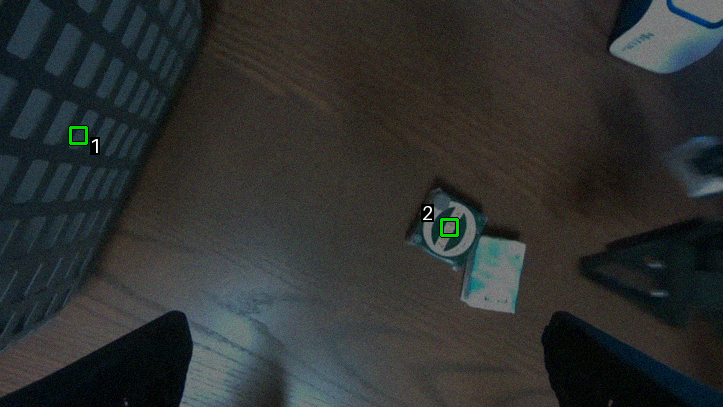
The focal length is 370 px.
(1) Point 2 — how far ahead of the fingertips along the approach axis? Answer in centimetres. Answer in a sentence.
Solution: For the fingertips to be even with point 2, the arm must advance 25.8 cm.
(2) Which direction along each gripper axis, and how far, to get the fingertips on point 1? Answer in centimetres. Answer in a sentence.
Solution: Seen from the gripper's frame, the fingertips reach point 1 by moving 17.7 cm left, 1.2 cm up and 14.9 cm forward.
